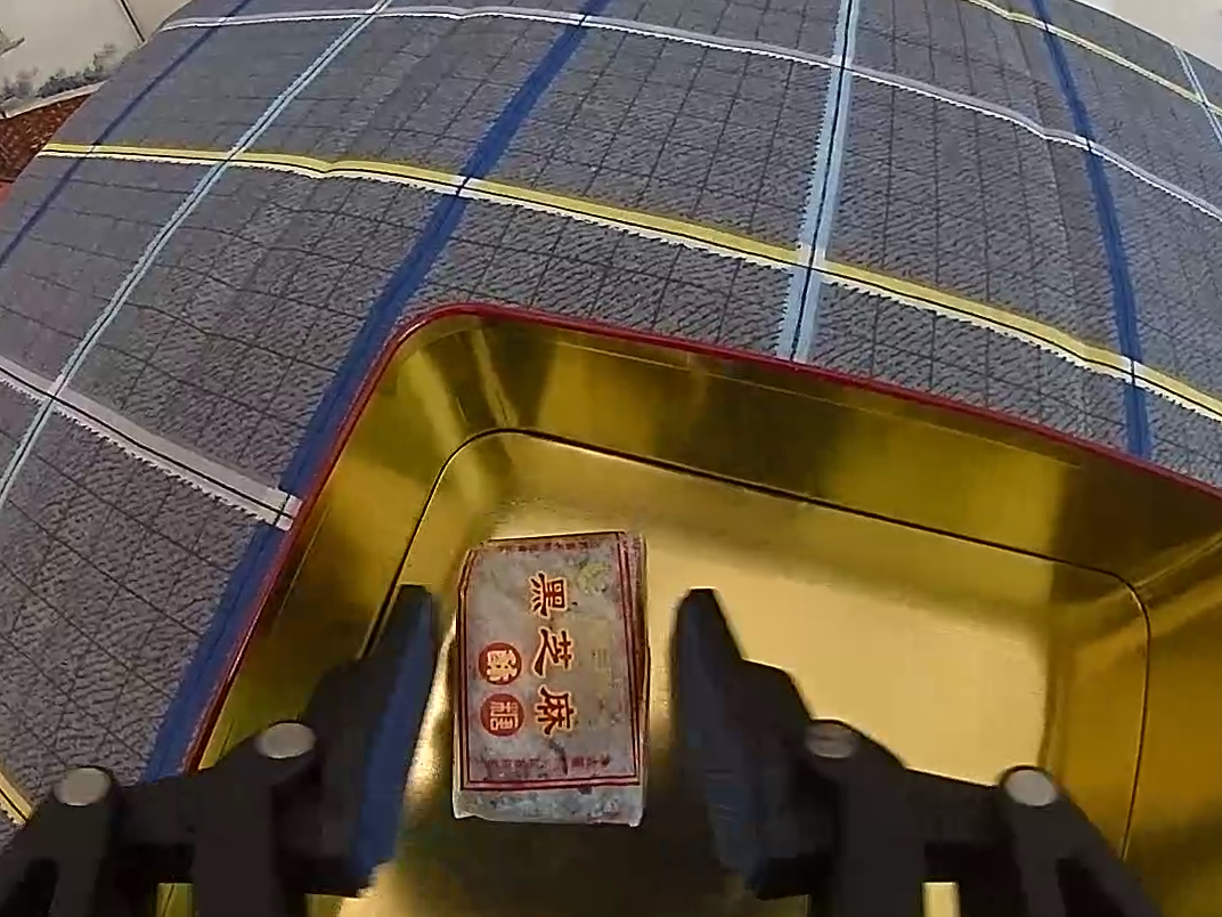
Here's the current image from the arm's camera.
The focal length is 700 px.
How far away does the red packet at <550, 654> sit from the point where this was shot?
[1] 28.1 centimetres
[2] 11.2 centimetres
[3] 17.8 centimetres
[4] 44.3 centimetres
2
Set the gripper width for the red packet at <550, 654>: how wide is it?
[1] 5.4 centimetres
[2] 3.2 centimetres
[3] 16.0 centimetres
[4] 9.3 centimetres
2
